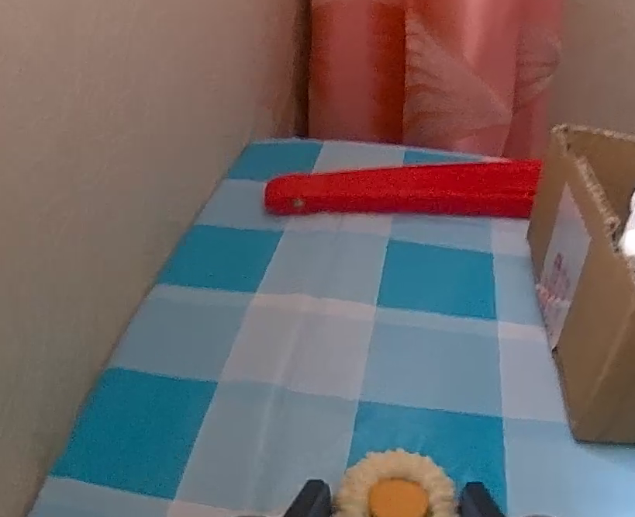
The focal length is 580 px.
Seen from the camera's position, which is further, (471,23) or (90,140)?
(471,23)

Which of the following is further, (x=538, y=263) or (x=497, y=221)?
(x=497, y=221)

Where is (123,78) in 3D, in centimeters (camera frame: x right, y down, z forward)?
(-8.3, -7.9, 23.0)

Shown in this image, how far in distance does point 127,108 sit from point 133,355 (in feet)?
0.348

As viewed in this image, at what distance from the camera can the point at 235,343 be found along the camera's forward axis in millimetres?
242

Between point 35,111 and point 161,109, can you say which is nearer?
point 35,111

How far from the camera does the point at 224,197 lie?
34.9 centimetres

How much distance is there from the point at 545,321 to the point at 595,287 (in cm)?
6.3

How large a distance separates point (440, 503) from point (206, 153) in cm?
25.8

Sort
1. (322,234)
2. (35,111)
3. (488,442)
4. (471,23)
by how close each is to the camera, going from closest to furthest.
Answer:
(35,111) → (488,442) → (322,234) → (471,23)

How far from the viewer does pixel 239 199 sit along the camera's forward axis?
1.137ft

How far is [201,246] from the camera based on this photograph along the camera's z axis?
0.304 m

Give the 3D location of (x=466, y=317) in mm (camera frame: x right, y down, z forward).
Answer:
(67, 26, 253)

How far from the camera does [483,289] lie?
271 mm

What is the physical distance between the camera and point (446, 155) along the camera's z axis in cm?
39.2

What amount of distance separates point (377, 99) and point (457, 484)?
41.0cm

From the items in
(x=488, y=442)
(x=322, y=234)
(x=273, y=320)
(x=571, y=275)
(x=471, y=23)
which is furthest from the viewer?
(x=471, y=23)

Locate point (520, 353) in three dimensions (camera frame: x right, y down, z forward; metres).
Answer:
(0.086, 0.039, 0.234)

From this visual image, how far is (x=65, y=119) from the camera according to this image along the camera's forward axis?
194 millimetres

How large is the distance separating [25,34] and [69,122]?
0.042 m

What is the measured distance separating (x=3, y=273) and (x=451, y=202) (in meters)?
0.240

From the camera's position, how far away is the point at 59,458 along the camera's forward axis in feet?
0.634

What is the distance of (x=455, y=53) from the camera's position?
42.1 cm
